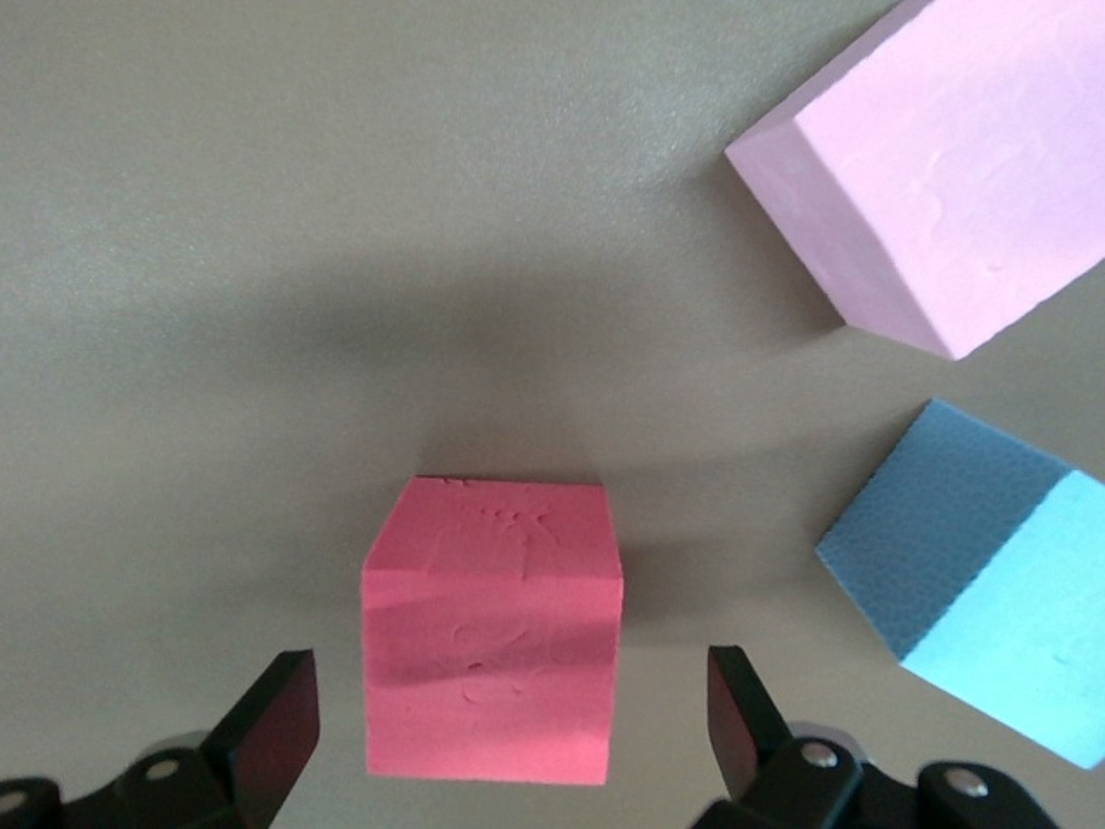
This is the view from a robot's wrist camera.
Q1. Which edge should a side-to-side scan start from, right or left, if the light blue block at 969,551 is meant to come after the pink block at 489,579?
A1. left

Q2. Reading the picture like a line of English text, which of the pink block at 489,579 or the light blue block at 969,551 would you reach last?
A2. the light blue block

